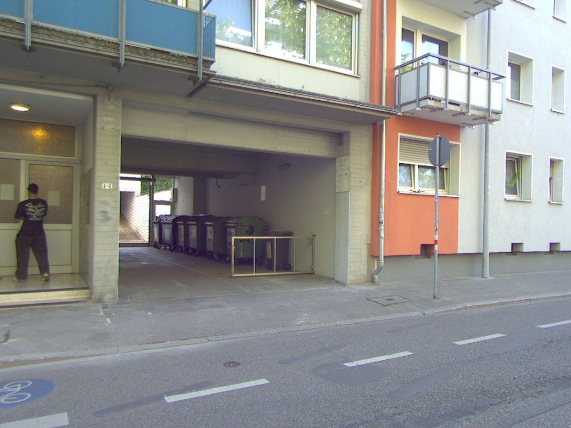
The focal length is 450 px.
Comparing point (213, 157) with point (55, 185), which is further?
point (213, 157)

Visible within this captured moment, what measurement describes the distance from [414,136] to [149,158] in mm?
7433

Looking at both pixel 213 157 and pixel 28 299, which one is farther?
pixel 213 157

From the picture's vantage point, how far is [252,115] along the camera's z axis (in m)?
8.99

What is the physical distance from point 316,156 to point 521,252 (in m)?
7.00

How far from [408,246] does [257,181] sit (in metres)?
5.82

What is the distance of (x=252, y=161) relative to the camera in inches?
575

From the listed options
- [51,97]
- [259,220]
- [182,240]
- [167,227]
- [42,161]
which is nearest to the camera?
[51,97]

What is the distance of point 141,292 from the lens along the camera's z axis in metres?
8.10

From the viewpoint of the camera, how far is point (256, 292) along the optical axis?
8697 mm

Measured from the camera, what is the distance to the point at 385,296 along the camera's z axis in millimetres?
8583

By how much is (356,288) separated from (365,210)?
5.97 ft

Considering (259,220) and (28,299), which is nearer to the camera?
(28,299)

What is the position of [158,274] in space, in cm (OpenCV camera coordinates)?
(-294, 135, 1037)

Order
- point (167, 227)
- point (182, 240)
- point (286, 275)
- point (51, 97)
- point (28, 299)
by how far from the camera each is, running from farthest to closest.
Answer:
point (167, 227) → point (182, 240) → point (286, 275) → point (51, 97) → point (28, 299)

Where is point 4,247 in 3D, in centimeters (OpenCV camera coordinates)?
(-559, 65, 906)

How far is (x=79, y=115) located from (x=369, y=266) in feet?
22.9

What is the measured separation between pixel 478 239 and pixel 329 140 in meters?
5.02

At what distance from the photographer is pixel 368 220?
1031 cm

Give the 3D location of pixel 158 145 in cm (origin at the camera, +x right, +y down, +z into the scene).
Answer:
(-369, -191, 1311)

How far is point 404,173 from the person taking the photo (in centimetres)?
1117

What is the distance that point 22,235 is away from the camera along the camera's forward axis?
8279mm

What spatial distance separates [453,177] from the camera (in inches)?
455
